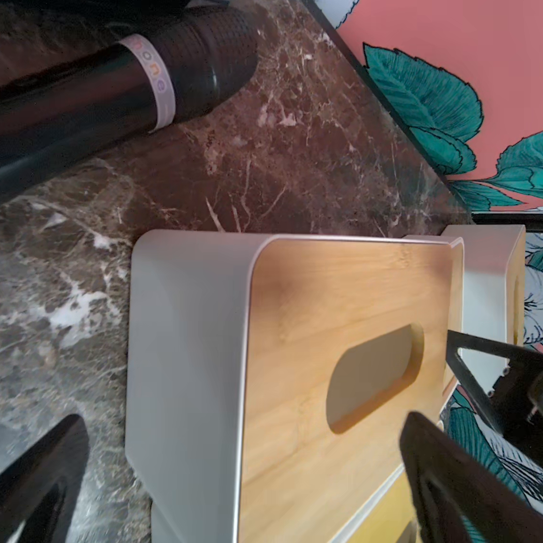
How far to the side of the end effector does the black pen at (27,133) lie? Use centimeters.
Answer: left: 7.5 centimetres
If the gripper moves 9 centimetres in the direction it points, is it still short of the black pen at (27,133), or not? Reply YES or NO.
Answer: NO
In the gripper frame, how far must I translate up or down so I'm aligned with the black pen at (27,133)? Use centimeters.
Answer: up: 7.0 centimetres
